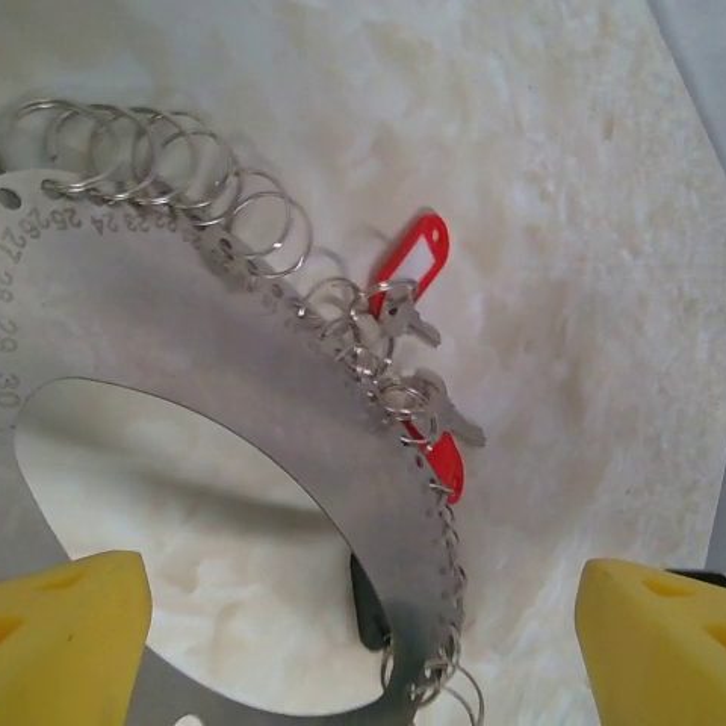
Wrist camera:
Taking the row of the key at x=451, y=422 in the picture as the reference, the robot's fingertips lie below it.
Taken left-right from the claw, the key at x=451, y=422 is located 3.5 cm right.
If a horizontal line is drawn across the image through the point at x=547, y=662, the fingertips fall above it.
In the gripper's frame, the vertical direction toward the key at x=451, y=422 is down.
